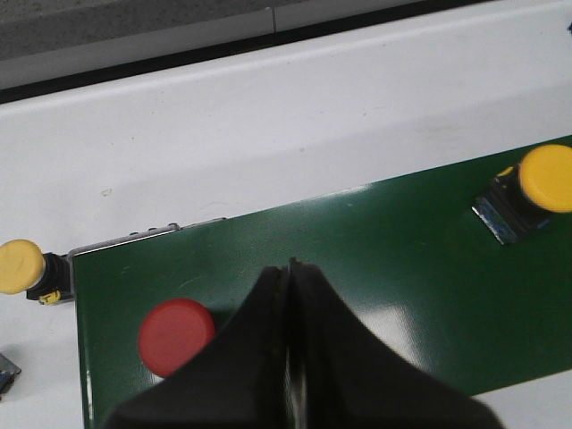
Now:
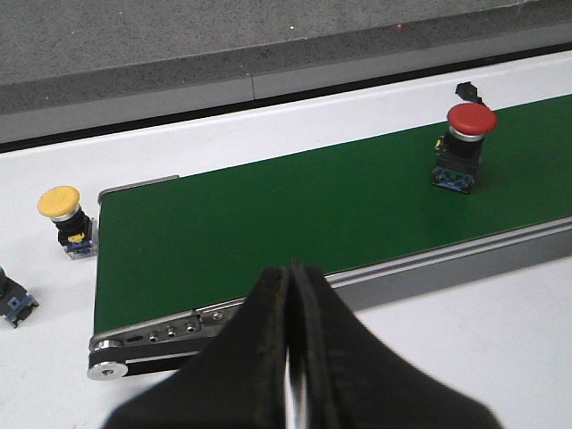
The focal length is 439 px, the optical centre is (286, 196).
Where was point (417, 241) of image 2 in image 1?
[518, 367]
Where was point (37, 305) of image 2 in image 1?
[19, 372]
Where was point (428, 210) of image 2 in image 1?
[536, 310]
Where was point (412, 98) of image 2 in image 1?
[504, 35]
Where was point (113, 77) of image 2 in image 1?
[62, 25]
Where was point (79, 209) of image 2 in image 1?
[46, 265]
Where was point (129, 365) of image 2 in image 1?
out of view
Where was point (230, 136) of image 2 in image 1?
[242, 100]
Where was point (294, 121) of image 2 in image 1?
[332, 75]
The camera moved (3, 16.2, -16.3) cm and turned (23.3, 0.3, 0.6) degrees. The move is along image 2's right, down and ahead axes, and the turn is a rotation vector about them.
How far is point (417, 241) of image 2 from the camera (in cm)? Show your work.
Same point in image 1: (518, 367)
Lens distortion: small
Without the rotation = (518, 367) rotated by (-23.3, -0.3, -0.6) degrees = (589, 624)
Disparity in y = 624 - 241 = 383 px
Pixels from centre = 624 - 196 = 428 px
Depth = (focal length * move down - pixels from centre * move ahead) / disparity = (439 * 16.2 - 428 * (-16.3)) / 383 = (7111.8 - (-6976.4)) / 383 = 14088.2 / 383 = 36.8 cm
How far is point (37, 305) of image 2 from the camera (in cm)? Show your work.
Same point in image 1: (19, 372)
Lens distortion: small
Without the rotation = (19, 372) rotated by (-23.3, -0.3, -0.6) degrees = (-67, 643)
Disparity in y = 643 - 305 = 338 px
Pixels from centre = 643 - 196 = 447 px
Depth = (focal length * move down - pixels from centre * move ahead) / disparity = (439 * 16.2 - 447 * (-16.3)) / 338 = (7111.8 - (-7286.1)) / 338 = 14397.9 / 338 = 42.6 cm
